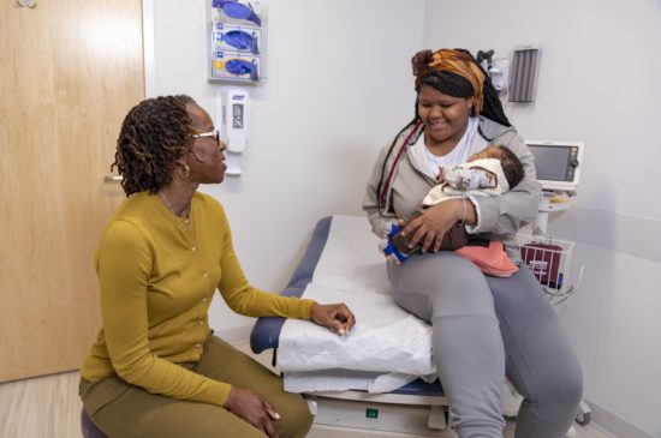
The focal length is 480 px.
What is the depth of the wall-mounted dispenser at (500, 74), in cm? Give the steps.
Edge pixels: (504, 58), (500, 95)
Real size ≈ 17.1 cm
Size in the image = sqrt((504 - 500)^2 + (95 - 58)^2) = 37 px
Depth = focal length * real size / size in the image = 480 * 17.1 / 37 = 221.8 cm
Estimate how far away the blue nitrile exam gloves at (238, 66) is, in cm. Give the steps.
Edge pixels: (225, 66), (255, 66)
Real size ≈ 14.2 cm
Size in the image = 255 - 225 = 30 px
Depth = focal length * real size / size in the image = 480 * 14.2 / 30 = 227.2 cm
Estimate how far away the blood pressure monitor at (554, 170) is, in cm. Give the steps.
Edge pixels: (526, 144), (584, 144)
Real size ≈ 21.7 cm
Size in the image = 584 - 526 = 58 px
Depth = focal length * real size / size in the image = 480 * 21.7 / 58 = 179.6 cm
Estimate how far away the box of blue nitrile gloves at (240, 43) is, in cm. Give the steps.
Edge pixels: (223, 36), (257, 44)
Real size ≈ 16.8 cm
Size in the image = sqrt((257 - 223)^2 + (44 - 36)^2) = 35 px
Depth = focal length * real size / size in the image = 480 * 16.8 / 35 = 230.4 cm
